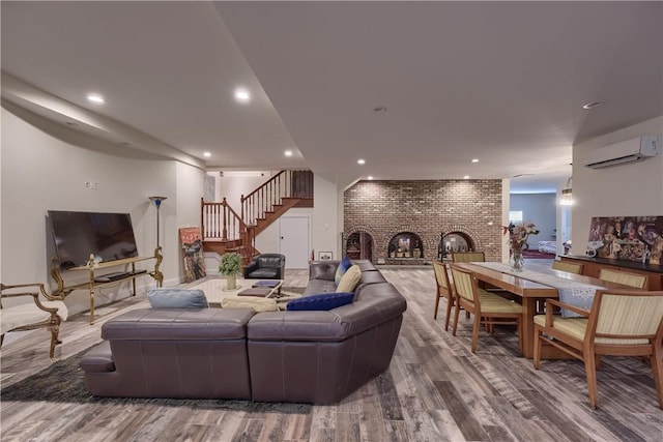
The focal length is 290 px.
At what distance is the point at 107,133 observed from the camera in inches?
174

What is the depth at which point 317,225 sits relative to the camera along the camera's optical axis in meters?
7.72

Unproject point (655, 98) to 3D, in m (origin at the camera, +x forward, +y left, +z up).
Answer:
(2.95, -3.25, 1.23)

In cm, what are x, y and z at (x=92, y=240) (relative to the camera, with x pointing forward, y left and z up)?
(448, 364, -30)

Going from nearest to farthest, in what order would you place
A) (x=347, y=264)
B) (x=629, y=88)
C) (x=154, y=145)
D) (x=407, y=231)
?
(x=629, y=88), (x=347, y=264), (x=154, y=145), (x=407, y=231)

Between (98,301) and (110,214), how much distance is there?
1.44 m

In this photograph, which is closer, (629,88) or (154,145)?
(629,88)

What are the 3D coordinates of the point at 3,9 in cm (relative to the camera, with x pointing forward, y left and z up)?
(208, 232, 150)

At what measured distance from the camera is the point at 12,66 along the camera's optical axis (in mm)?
2863

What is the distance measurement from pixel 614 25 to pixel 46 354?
5.51 meters

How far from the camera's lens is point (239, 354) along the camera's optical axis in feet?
6.99

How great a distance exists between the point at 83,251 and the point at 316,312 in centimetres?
412

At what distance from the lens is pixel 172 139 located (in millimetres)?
5355

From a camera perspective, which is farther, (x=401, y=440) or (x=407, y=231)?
(x=407, y=231)

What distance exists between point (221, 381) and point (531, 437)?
2.15 metres

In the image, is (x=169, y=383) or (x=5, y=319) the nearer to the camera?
(x=169, y=383)

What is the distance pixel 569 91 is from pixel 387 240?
22.2 ft

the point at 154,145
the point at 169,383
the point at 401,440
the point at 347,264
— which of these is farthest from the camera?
the point at 154,145

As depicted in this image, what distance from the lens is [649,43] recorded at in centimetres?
199

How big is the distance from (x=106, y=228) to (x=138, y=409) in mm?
3653

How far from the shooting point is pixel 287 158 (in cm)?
696

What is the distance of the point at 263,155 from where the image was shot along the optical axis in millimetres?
6609

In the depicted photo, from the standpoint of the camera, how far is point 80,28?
2275 mm
